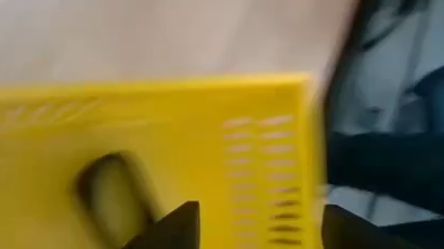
The straight-line distance between the gripper tips and the yellow tray near 185,163 is 8.1 centimeters.
